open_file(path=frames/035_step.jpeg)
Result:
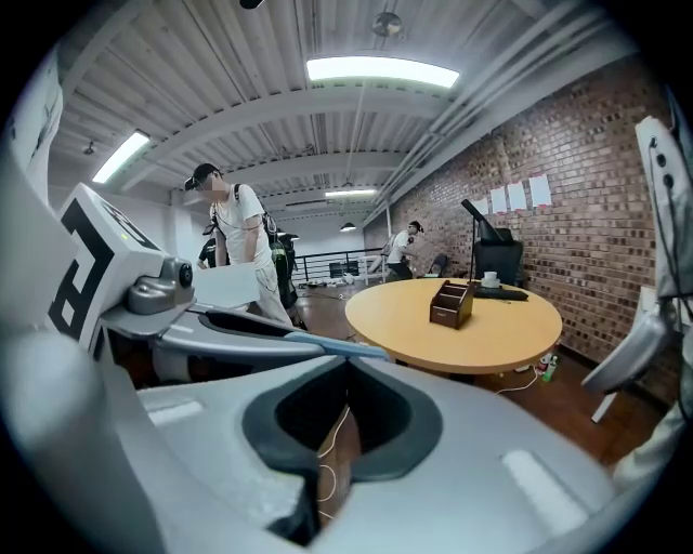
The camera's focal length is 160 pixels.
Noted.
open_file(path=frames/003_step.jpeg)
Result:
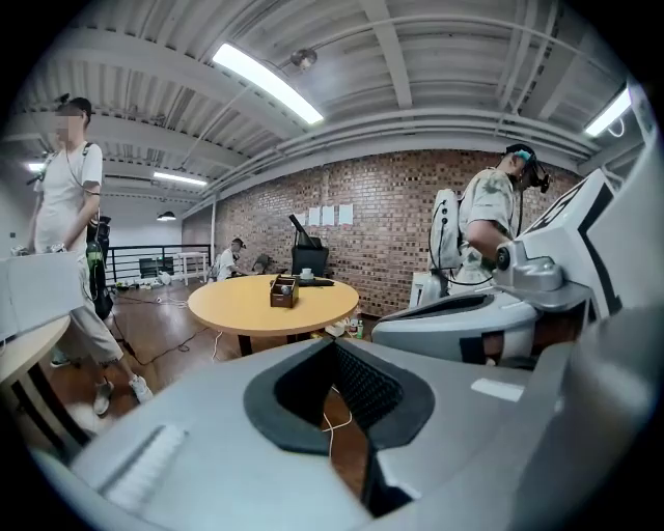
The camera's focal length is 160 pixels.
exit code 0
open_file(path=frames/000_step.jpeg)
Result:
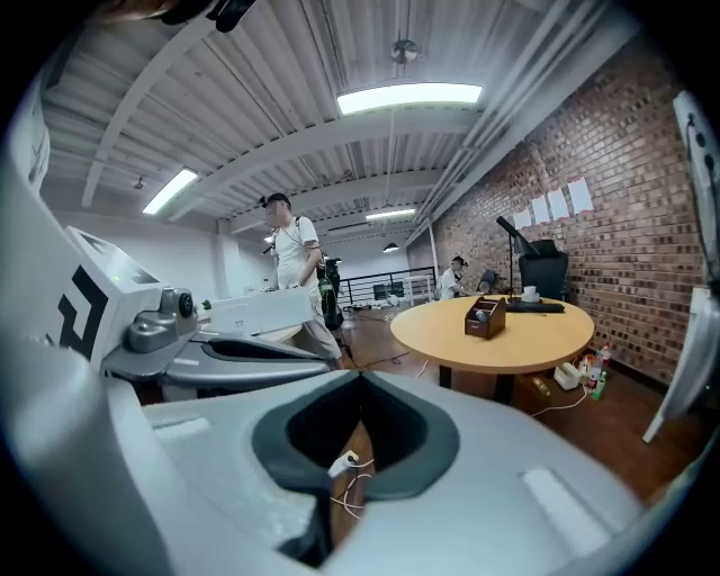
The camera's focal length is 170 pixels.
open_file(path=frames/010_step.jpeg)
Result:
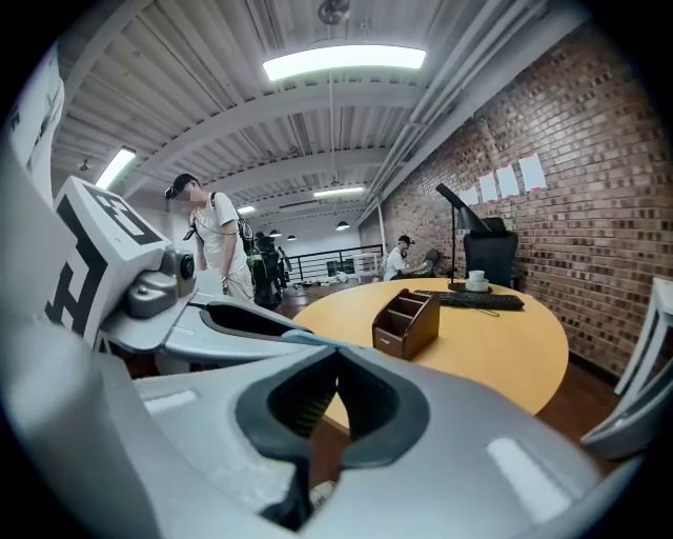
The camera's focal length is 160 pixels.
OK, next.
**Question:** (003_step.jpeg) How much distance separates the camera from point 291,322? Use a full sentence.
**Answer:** The estimated depth of point 291,322 from the camera is 0.6 m.

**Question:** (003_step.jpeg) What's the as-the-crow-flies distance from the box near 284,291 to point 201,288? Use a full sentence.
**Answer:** A straight line from the box near 284,291 to point 201,288 would be 0.7 m long.

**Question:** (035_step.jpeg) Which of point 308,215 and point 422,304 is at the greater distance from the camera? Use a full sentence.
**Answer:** In terms of distance to the camera, between point 308,215 and point 422,304 the larger belongs to point 308,215.

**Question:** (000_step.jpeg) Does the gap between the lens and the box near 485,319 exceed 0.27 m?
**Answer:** Yes.

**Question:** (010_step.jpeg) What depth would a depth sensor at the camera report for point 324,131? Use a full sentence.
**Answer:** Seen from the camera, point 324,131 lies at a depth of 2.2 m.

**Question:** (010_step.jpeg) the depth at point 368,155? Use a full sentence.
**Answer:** Point 368,155 has a depth from the camera of 2.9 m.

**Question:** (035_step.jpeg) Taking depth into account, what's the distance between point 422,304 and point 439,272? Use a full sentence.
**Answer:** The actual distance between point 422,304 and point 439,272 is close to 2.6 m.

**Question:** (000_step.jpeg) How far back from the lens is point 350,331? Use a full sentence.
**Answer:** The estimated depth of point 350,331 from the camera is 3.3 m.

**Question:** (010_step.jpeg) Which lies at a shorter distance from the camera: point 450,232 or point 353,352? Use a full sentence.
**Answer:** Between point 353,352 and point 450,232, the nearer to the camera turns out to be point 353,352.

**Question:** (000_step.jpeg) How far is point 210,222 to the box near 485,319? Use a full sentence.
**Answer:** The 3D distance between point 210,222 and the box near 485,319 comes to 5.3 m.

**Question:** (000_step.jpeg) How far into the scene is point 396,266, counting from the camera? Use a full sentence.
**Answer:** Along the camera's viewing axis, point 396,266 is 5.0 m out.

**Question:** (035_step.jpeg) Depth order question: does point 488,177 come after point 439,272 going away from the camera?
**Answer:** No.

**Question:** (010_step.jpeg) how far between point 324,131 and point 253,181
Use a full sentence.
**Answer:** The estimated distance from point 253,181 to point 324,131 is 1.8 m.

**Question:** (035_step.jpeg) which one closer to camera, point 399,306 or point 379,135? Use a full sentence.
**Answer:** For point 399,306 versus point 379,135, closer to the camera is point 399,306.

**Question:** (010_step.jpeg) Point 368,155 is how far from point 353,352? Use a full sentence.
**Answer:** In the real scene, point 353,352 and point 368,155 are separated by 3.7 m, point to point.

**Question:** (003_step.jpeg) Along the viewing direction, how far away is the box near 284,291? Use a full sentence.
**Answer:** The picture puts the box near 284,291 at a depth of 0.7 m.

